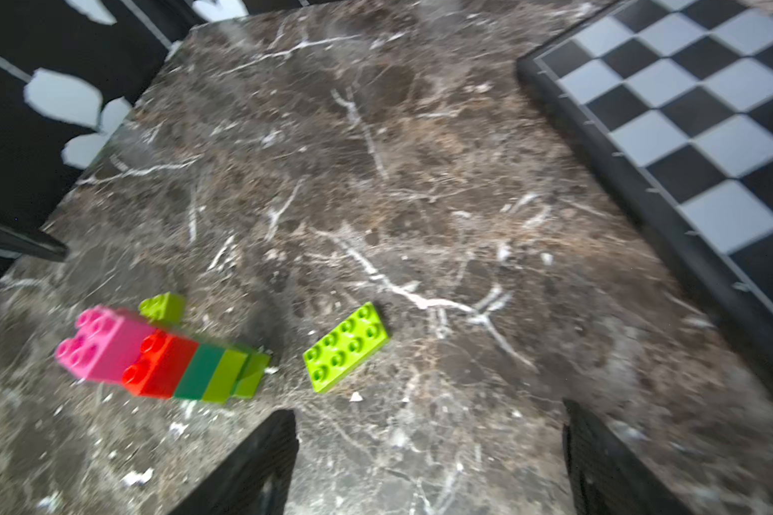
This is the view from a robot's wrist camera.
**Question:** How much does the wrist need to advance for the fingertips to be even with the red block?
**Answer:** 2.8 in

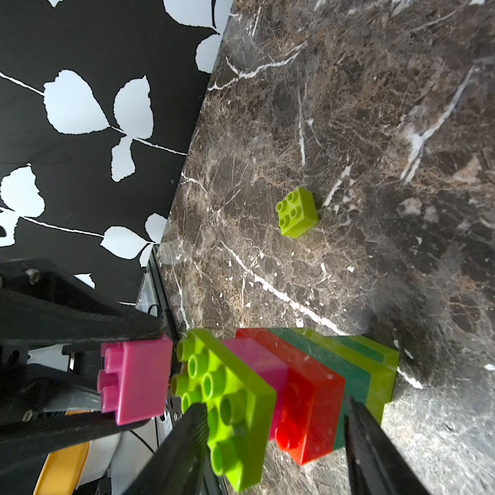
**Question:** How much does the wrist need to advance for the fingertips to be even with the lime green brick at [217, 380]?
**Answer:** 0.5 in

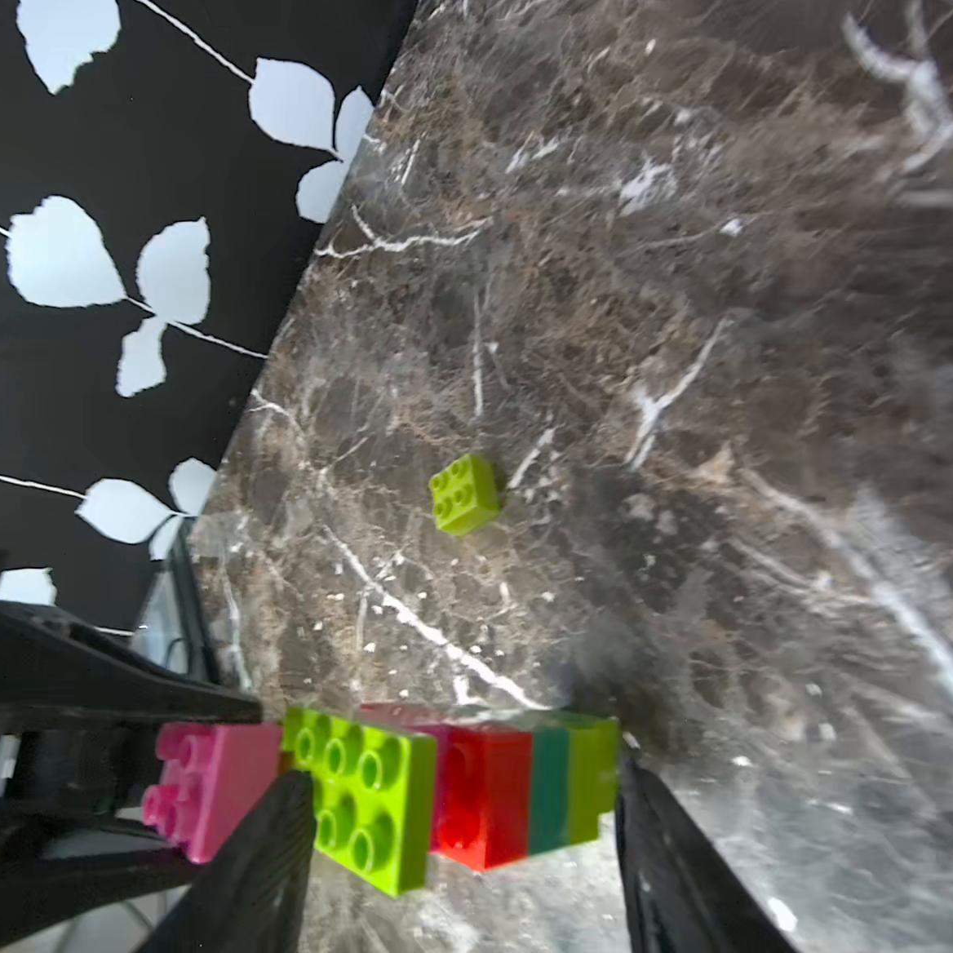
**Question:** How much does the wrist need to advance for the fingertips to be even with the lime green brick at [370, 767]?
**Answer:** 1.3 in

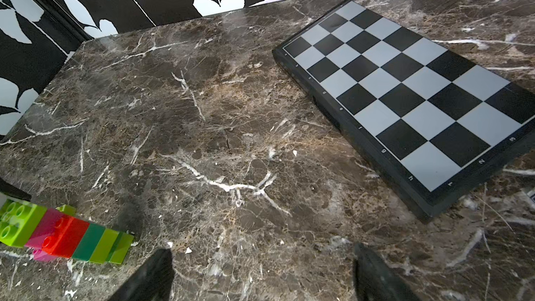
**Question:** How much does the wrist need to advance for the fingertips to be even with the checkered board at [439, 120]?
**Answer:** 5.7 in

